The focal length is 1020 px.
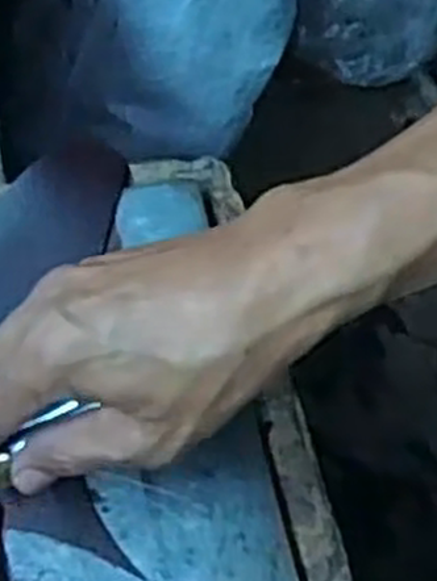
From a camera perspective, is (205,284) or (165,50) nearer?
(205,284)

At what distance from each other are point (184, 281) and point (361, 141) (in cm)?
153.9

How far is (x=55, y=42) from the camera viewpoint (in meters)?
1.177

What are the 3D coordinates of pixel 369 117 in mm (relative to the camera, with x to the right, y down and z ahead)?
(266, -307, 1806)

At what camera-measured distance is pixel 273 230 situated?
0.338 meters

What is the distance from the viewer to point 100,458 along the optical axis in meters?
0.357

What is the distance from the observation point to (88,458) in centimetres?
35.9

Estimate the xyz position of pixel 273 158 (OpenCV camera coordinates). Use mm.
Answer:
(97, -235, 1808)

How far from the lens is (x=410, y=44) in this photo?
161.3 centimetres

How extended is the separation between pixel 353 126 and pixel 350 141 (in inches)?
1.13

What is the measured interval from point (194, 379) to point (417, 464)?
1197 mm

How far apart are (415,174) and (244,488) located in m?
0.154

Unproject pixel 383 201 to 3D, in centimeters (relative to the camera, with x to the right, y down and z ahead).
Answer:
(5.3, -2.9, 33.0)

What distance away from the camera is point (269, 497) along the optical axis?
1.372 ft

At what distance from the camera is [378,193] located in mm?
331

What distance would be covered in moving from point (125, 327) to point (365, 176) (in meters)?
0.093

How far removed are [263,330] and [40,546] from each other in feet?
0.461

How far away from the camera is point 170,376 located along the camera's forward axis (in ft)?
1.080

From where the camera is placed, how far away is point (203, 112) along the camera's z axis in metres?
1.221
